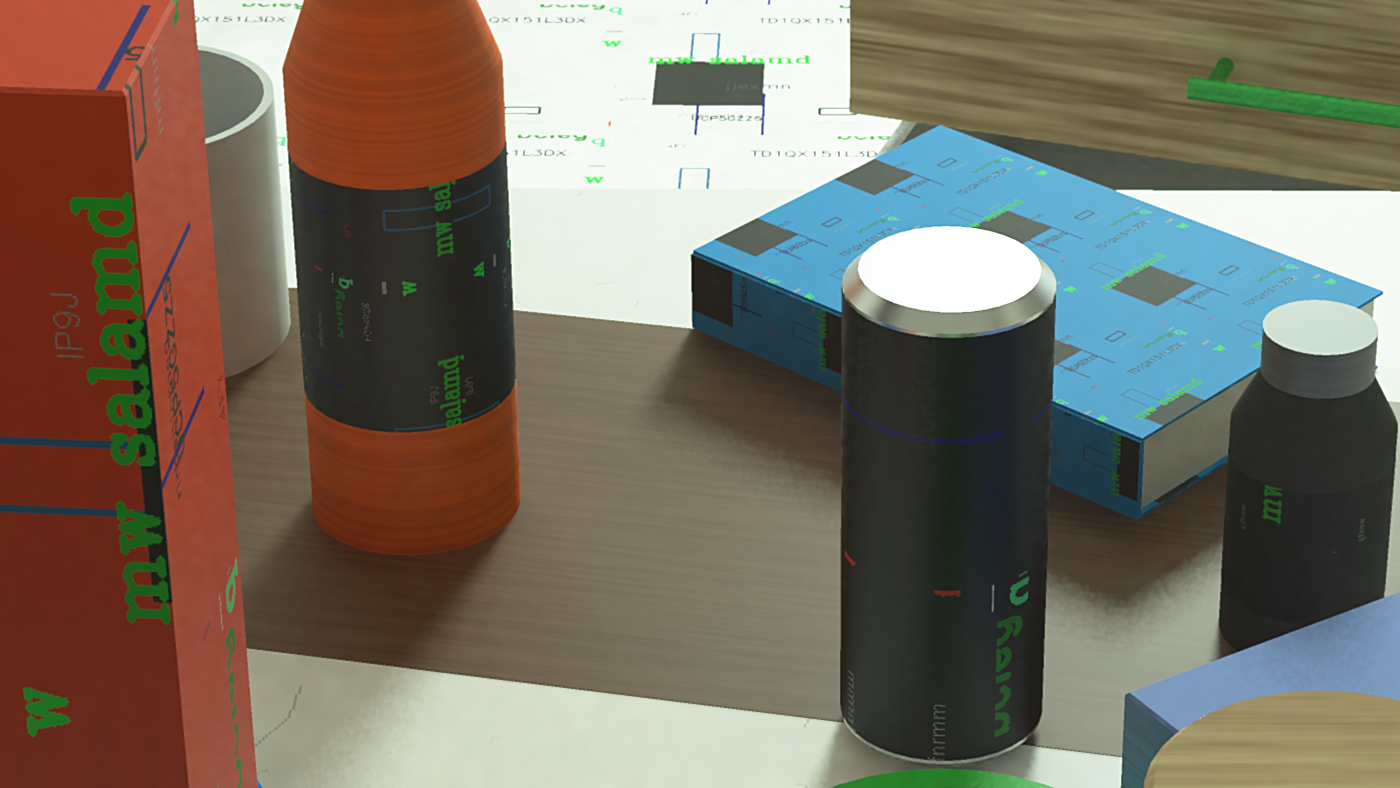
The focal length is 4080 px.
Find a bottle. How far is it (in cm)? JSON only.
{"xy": [1307, 477], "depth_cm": 106.4}
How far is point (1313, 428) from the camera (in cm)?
106.1
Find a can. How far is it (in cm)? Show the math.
Pixel: (945, 494)
Edge pixels: (841, 495), (1048, 499)
Size in the image = √((1048 - 841)² + (499 - 495)²) = 207 px
Physical size ≈ 5.2 cm
Depth = focal length · physical size / size in the image = 4080 · 5.2 / 207 = 102.5 cm
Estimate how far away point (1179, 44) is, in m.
1.945
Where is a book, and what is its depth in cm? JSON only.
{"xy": [1119, 301], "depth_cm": 122.0}
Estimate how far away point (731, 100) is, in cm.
327.6
